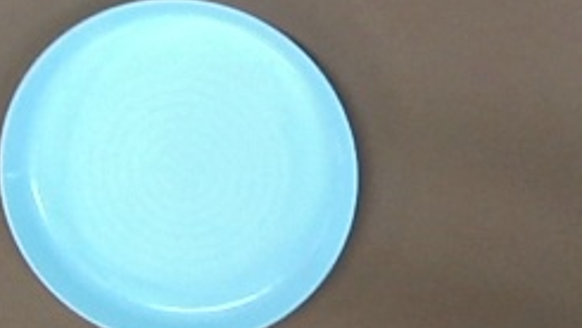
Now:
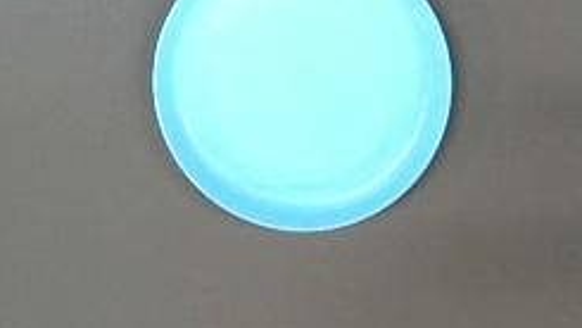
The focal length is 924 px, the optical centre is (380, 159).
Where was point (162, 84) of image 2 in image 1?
[19, 119]
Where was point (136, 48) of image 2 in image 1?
[6, 63]
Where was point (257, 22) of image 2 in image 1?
[155, 86]
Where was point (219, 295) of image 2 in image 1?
out of view
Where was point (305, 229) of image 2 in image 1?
out of view
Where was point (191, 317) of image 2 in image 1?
out of view
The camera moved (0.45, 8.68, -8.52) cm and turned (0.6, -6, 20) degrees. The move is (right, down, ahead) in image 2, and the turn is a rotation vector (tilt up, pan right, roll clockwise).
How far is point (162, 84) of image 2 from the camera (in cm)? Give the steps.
In image 1: (19, 119)
Lens distortion: small
With the camera's turn undone = (19, 119) rotated by (-0.6, 6, -20) degrees = (134, 235)
Parallax in y = 235 - 84 = 151 px
Pixels from centre = 235 - 159 = 76 px
Depth = (focal length * move down - pixels from centre * move ahead) / parallax = (924 * 8.68 - 76 * (-8.52)) / 151 = (8020.32 - (-647.52)) / 151 = 8667.84 / 151 = 57.4 cm
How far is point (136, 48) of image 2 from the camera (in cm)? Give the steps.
In image 1: (6, 63)
Lens distortion: small
With the camera's turn undone = (6, 63) rotated by (-0.6, 6, -20) degrees = (105, 188)
Parallax in y = 188 - 48 = 140 px
Pixels from centre = 188 - 159 = 29 px
Depth = (focal length * move down - pixels from centre * move ahead) / parallax = (924 * 8.68 - 29 * (-8.52)) / 140 = (8020.32 - (-247.08)) / 140 = 8267.4 / 140 = 59.1 cm
